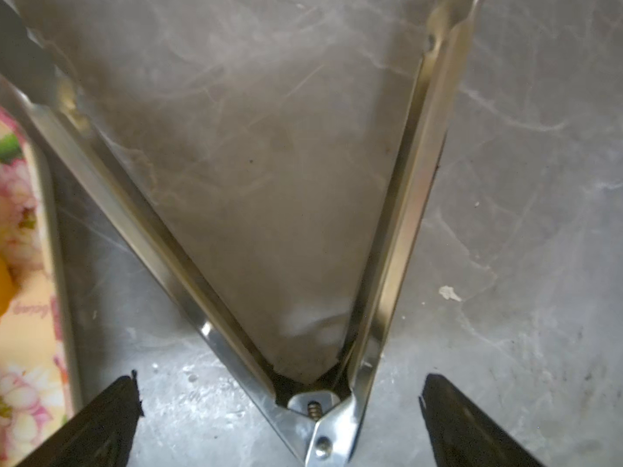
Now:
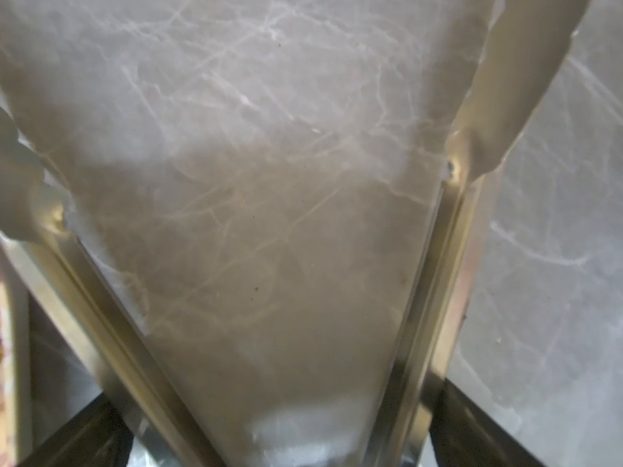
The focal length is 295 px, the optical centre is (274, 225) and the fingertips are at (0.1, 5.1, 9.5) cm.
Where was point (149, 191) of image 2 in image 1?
[148, 72]
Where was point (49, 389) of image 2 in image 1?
[77, 254]
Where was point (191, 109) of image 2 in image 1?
out of view
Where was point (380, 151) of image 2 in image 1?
[363, 24]
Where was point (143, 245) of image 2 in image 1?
[147, 124]
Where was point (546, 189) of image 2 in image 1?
[527, 56]
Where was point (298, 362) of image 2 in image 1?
[292, 229]
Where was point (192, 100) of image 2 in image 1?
out of view
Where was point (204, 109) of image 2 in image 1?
out of view
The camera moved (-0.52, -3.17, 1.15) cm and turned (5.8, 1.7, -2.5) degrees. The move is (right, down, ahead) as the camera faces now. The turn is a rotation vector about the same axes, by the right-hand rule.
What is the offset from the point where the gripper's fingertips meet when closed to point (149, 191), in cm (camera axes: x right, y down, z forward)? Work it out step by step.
In image 1: (148, 72)
Lens distortion: small, but non-square pixels can throw off triangulation
Depth ~ 9.7 cm
Right of the camera = (x - centre x) * depth / focal length = (149 - 274) * 9.7 / 295 = -4.1 cm
Down from the camera = (y - centre y) * depth / focal length = (191 - 225) * 9.7 / 295 = -1.1 cm
Offset = (right, down, depth) - fingertips = (-4.1, -1.1, 9.7) - (0.1, 5.1, 9.5) = (-4.2, -6.2, 0.2) cm
Between the fingers? no
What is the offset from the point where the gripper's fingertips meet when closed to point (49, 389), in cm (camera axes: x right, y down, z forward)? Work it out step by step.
In image 1: (77, 254)
Lens distortion: small
Without the rotation = (77, 254) rotated by (-5.8, -1.7, 2.5) degrees = (59, 276)
Disparity in y = 276 - 389 = -113 px
Pixels from centre = 276 - 225 = 51 px
Depth = (focal length * move down - pixels from centre * move ahead) / disparity = (295 * (-3.17) - 51 * 1.15) / (-113) = (-935.15 - 58.65) / (-113) = -993.8 / (-113) = 8.8 cm
Right of the camera ~ -6.8 cm
Down from the camera ~ 4.6 cm
Offset = (right, down, depth) - fingertips = (-6.8, 4.6, 8.8) - (0.1, 5.1, 9.5) = (-6.9, -0.5, -0.7) cm
Between the fingers? no
